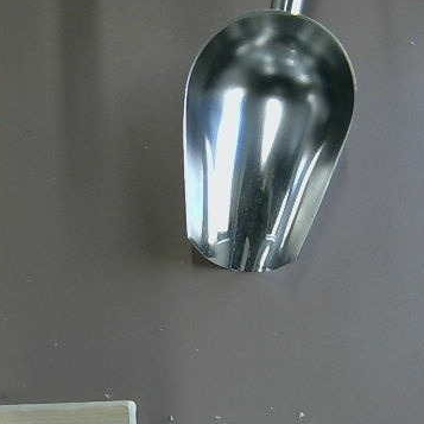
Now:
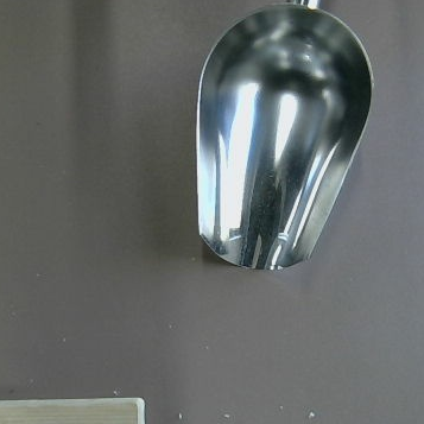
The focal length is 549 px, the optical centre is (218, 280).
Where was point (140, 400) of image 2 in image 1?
[131, 403]
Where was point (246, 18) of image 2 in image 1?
[231, 24]
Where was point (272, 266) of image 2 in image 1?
[260, 268]
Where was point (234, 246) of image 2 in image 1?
[222, 249]
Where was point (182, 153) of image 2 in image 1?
[170, 158]
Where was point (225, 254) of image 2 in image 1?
[213, 257]
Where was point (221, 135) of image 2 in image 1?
[208, 140]
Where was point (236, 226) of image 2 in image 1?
[225, 229]
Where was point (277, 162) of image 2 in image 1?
[263, 165]
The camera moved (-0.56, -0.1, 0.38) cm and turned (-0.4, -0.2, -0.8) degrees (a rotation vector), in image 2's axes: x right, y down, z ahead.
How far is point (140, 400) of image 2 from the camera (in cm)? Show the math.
Match in image 1: (131, 403)
Lens distortion: small
Corrected for the turn = (131, 403) rotated by (0.4, 0.2, 0.8) degrees = (131, 398)
Shift in x = 131 − 140 = -9 px, too small to triangulate
Depth by eye ≈ 33.6 cm
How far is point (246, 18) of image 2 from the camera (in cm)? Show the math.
Match in image 1: (231, 24)
Lens distortion: small
Corrected for the turn = (231, 24) rotated by (0.4, 0.2, 0.8) degrees = (237, 20)
Shift in x = 237 − 246 = -9 px, too small to triangulate
Depth by eye ≈ 30.4 cm
